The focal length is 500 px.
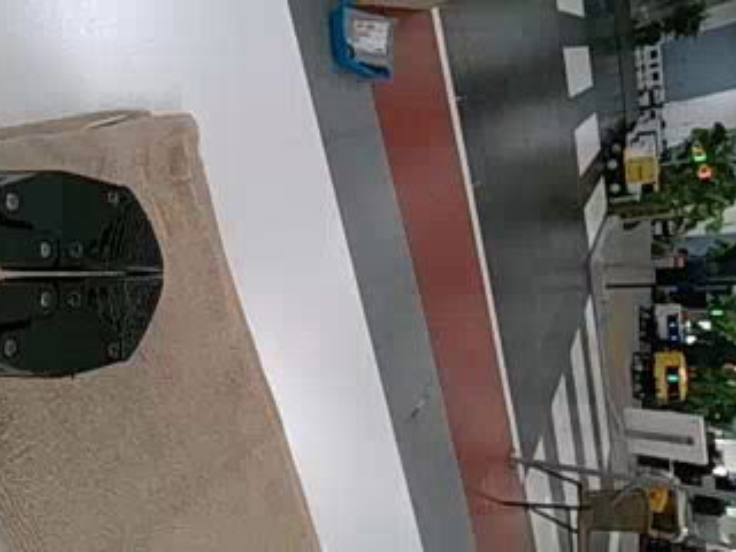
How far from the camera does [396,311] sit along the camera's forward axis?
2159mm

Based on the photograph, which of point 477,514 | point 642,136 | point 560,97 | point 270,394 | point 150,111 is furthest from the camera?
point 642,136

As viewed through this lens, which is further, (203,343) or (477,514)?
(477,514)

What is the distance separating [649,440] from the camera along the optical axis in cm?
675.7

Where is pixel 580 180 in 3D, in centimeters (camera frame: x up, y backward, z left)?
(116.4, -625.5, -257.1)

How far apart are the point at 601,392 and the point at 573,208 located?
2382 mm

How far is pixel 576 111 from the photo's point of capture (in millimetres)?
6222

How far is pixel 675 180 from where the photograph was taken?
26.652 ft

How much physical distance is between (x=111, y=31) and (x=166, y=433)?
9.15 inches

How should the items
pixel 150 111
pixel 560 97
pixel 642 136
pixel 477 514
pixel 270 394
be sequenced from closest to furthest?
pixel 150 111
pixel 270 394
pixel 477 514
pixel 560 97
pixel 642 136

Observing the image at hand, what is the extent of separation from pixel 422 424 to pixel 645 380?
24.219 feet

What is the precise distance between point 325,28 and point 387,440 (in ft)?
5.626

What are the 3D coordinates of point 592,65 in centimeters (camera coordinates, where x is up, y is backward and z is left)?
(313.1, -761.3, -331.0)

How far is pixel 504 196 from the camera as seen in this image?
360.7 centimetres

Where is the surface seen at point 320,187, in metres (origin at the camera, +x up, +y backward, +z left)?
(0.075, -0.422, 0.041)

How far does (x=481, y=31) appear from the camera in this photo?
3.377m

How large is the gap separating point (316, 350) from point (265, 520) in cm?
13.1

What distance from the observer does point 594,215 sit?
6998 millimetres

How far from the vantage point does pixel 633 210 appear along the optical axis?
786.5 centimetres

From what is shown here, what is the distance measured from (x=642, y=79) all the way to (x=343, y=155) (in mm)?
13439

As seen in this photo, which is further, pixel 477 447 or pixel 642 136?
pixel 642 136

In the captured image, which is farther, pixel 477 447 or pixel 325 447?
pixel 477 447

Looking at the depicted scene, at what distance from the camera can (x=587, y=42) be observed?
7310 millimetres
